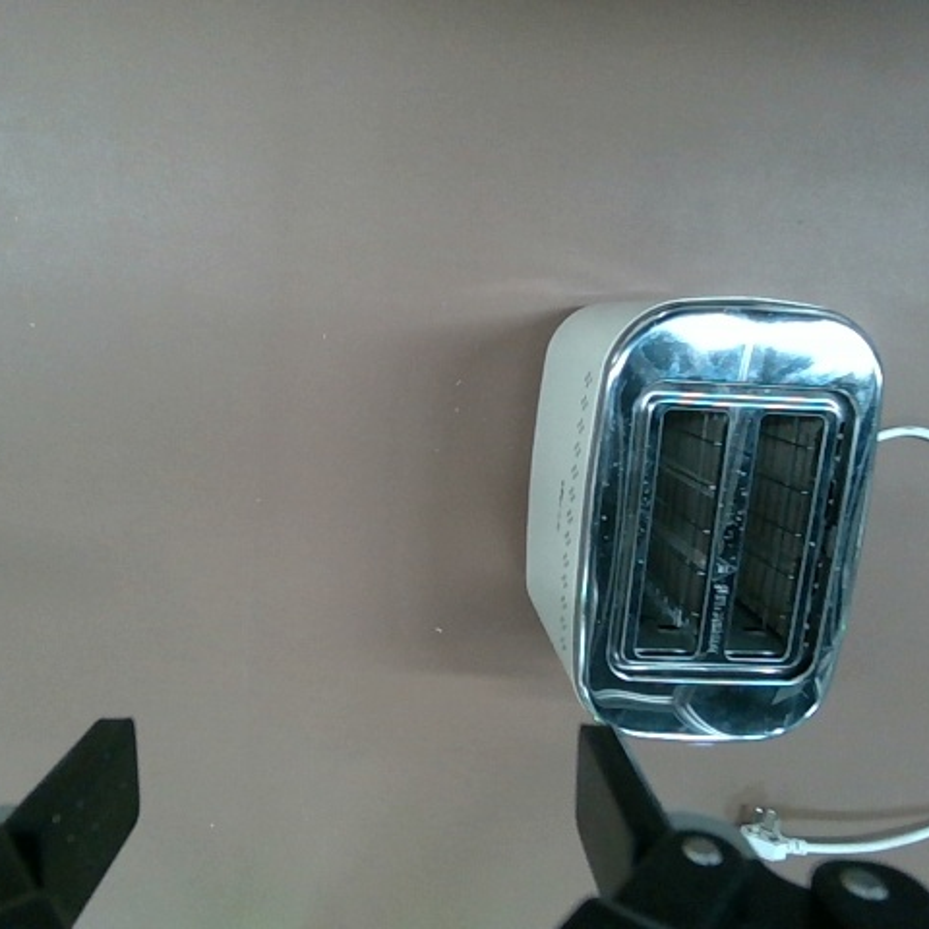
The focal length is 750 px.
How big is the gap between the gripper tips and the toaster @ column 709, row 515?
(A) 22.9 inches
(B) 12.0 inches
B

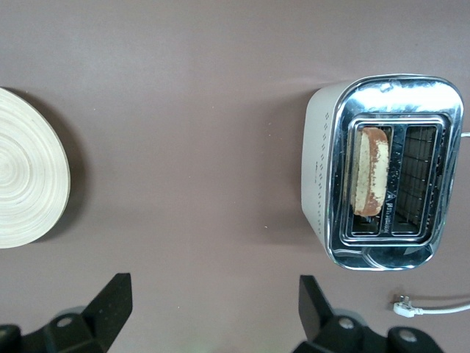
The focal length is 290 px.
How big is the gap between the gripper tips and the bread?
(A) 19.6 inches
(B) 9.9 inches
B

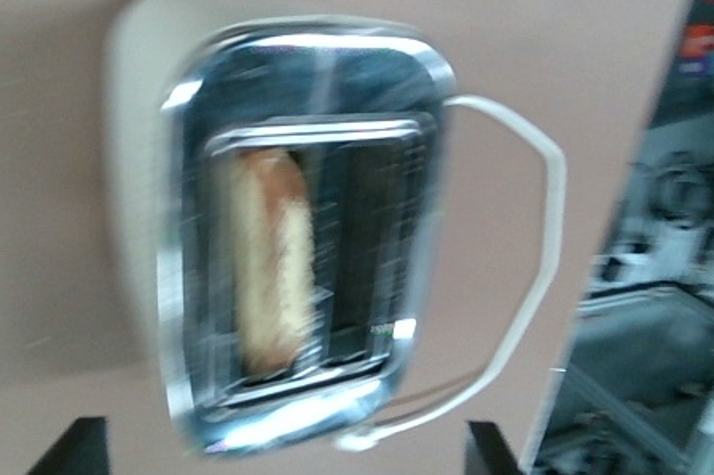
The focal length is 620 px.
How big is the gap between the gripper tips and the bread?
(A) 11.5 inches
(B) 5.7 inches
B

